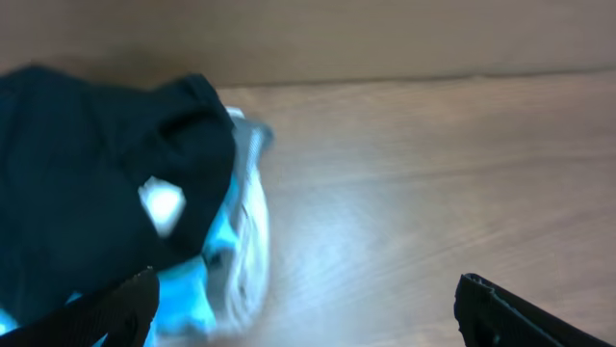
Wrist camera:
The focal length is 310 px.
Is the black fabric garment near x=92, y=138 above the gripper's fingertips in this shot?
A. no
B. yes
B. yes

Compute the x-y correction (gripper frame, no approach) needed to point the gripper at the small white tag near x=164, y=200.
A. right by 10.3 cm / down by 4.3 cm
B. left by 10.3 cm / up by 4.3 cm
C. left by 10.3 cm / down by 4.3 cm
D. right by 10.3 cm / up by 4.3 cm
C. left by 10.3 cm / down by 4.3 cm

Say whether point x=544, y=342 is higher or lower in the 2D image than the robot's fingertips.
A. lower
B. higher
A. lower

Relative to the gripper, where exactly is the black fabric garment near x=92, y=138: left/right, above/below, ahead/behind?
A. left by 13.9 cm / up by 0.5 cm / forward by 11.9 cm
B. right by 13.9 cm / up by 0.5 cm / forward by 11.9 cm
A. left by 13.9 cm / up by 0.5 cm / forward by 11.9 cm

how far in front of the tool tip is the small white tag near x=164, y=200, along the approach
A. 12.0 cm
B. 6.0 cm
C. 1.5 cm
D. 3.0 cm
A. 12.0 cm

